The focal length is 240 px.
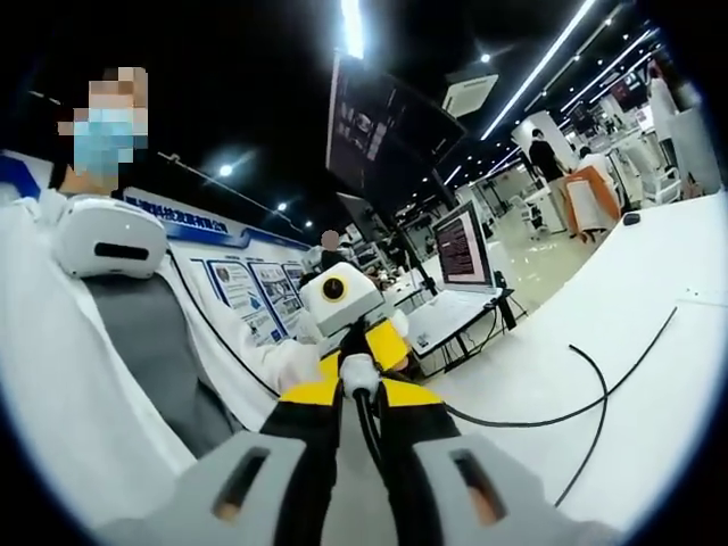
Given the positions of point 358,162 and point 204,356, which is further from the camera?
point 358,162

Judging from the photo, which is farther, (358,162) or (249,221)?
(249,221)

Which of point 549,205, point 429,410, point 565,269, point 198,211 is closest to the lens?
point 429,410

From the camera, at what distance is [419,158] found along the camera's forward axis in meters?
0.56

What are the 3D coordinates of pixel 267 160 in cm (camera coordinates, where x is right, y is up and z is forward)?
(-128.3, 151.1, 277.9)

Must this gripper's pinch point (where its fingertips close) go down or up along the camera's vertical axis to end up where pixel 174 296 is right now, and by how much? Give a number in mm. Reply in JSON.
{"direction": "up", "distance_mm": 32}

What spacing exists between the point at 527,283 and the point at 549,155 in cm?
179.5

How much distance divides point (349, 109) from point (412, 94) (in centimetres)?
23.1

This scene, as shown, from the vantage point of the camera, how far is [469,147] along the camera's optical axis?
4.71m

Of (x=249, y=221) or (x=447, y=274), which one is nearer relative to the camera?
(x=447, y=274)

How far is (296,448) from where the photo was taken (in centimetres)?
5.3

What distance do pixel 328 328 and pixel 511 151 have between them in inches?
240.17

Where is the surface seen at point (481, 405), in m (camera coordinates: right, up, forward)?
(0.246, -0.275, 0.400)

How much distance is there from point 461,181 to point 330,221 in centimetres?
321.4

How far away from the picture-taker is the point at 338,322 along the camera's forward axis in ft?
0.82

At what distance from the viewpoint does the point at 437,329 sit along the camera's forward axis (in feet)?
1.92

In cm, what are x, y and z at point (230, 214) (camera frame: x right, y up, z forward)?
(-196.4, 87.4, 307.2)

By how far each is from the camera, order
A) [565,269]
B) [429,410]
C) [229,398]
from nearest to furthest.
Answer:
[429,410], [229,398], [565,269]

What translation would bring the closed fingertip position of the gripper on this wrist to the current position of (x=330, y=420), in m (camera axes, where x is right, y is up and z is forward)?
(-0.016, 0.010, -0.053)

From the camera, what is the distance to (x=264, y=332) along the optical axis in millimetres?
2307

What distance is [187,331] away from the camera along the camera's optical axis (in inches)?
9.49

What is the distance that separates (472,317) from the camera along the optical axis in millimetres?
523

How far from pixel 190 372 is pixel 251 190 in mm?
3533

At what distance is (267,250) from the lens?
3.52 meters

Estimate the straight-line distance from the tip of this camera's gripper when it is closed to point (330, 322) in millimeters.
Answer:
130

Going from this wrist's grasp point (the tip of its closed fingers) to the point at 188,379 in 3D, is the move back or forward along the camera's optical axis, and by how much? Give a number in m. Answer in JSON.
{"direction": "forward", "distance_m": 0.072}

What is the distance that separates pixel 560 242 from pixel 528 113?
12.198ft
